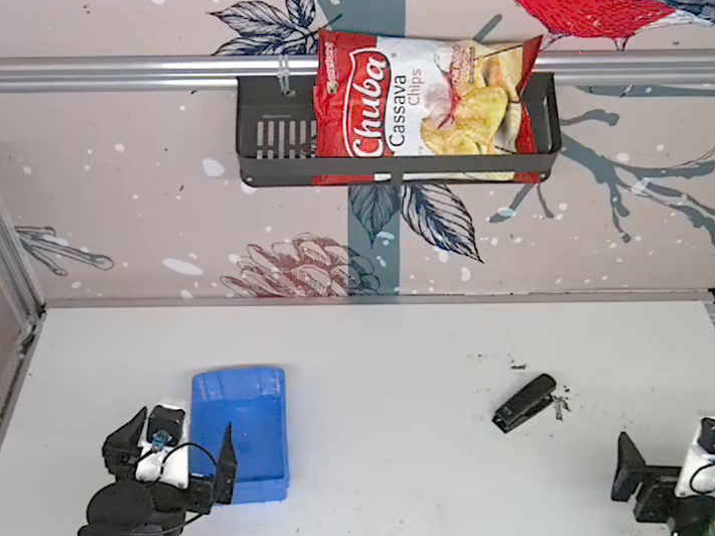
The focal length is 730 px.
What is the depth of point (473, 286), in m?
1.25
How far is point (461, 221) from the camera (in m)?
1.18
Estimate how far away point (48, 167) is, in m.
1.08
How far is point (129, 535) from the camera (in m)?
0.63
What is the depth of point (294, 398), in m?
1.10
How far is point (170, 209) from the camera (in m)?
1.13
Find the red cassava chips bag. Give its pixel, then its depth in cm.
(392, 108), 89.3 cm
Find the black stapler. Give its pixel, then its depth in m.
(535, 397), 1.060 m
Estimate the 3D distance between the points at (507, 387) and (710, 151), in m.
0.45
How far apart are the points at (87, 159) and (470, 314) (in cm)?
65.7
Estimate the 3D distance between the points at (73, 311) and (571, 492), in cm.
86.0
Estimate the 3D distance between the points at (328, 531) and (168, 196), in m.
0.56
